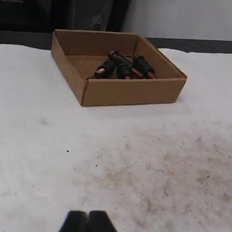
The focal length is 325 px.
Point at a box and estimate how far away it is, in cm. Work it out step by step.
Location: (131, 92)
Edge pixels: (59, 67), (182, 72)
Size in the image = √((182 - 59)² + (72 - 67)²) = 123 px
Physical size ≈ 18.0 cm
Distance = focal length × physical size / size in the image = 325 × 18.0 / 123 = 47.6 cm
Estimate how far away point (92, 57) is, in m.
0.55
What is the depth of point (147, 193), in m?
0.33
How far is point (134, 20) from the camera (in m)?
1.40
